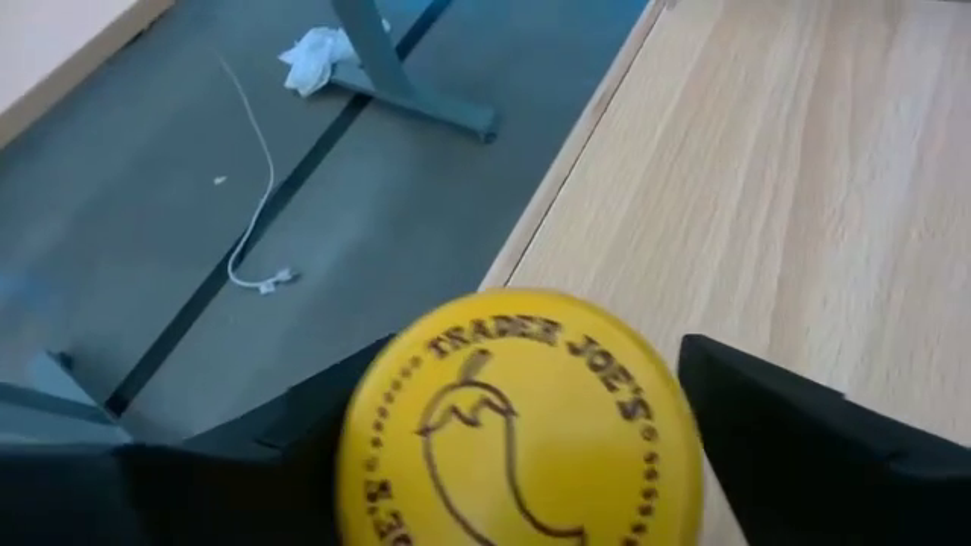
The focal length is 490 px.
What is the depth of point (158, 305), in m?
1.31
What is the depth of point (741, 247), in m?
0.18
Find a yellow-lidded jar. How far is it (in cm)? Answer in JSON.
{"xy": [521, 442], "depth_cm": 5.9}
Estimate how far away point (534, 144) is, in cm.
132.3
